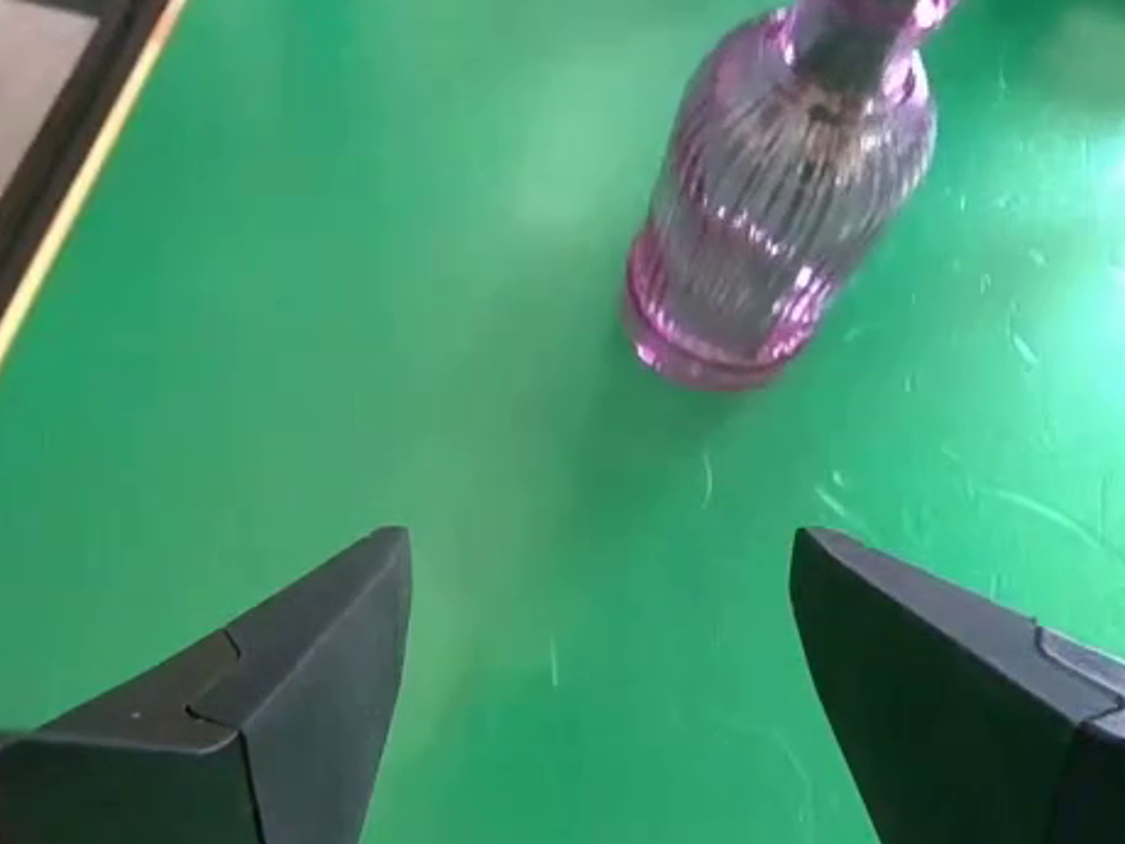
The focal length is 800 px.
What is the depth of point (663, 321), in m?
0.24
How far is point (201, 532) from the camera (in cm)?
23.2
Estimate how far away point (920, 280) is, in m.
0.28
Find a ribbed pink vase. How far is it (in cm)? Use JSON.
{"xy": [803, 138], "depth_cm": 17.6}
